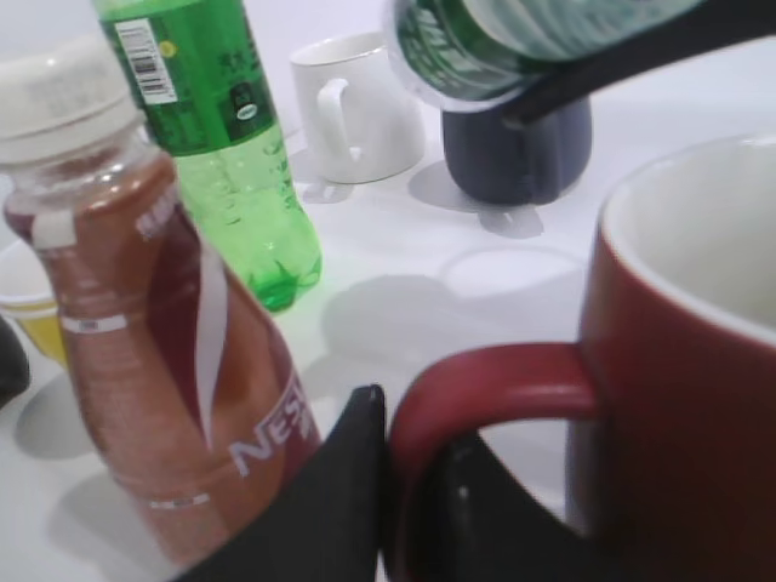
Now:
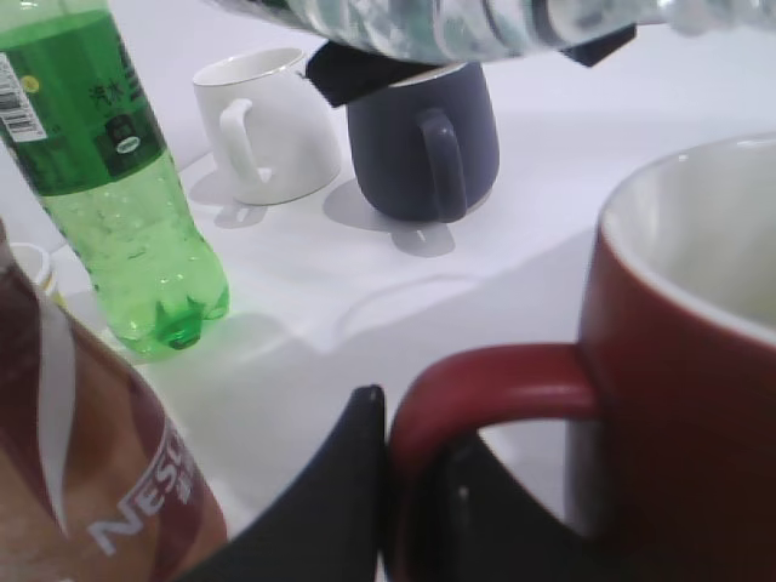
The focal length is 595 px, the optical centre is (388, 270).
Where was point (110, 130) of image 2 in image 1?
[233, 96]
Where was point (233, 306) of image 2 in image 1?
[324, 275]
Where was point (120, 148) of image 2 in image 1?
[240, 114]
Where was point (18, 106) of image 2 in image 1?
[154, 69]
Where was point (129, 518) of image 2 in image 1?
[262, 443]
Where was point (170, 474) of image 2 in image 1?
[295, 409]
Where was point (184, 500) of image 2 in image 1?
[304, 435]
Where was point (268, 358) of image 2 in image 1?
[359, 324]
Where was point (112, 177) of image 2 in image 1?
[230, 142]
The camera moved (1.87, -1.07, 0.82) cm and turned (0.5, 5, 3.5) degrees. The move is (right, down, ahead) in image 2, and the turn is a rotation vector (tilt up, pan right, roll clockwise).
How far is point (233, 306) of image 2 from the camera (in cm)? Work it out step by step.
Same point in image 1: (324, 275)
Lens distortion: small
Corrected for the turn = (324, 275) rotated by (-0.5, -5, -3.5) degrees = (271, 286)
Parallax in x = 271 − 233 = 38 px
Pixels from centre = 271 − 388 = -117 px
Depth = (focal length × move right − pixels from centre × move ahead) / parallax = (595 × 1.87 − (-117) × 0.82) / 38 = (1112.65 − (-95.94)) / 38 = 1208.59 / 38 = 31.8 cm
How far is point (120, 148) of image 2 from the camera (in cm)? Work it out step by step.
Same point in image 1: (240, 114)
Lens distortion: small
Corrected for the turn = (240, 114) rotated by (-0.5, -5, -3.5) degrees = (174, 127)
Parallax in x = 174 − 120 = 54 px
Pixels from centre = 174 − 388 = -214 px
Depth = (focal length × move right − pixels from centre × move ahead) / parallax = (595 × 1.87 − (-214) × 0.82) / 54 = (1112.65 − (-175.48)) / 54 = 1288.13 / 54 = 23.9 cm
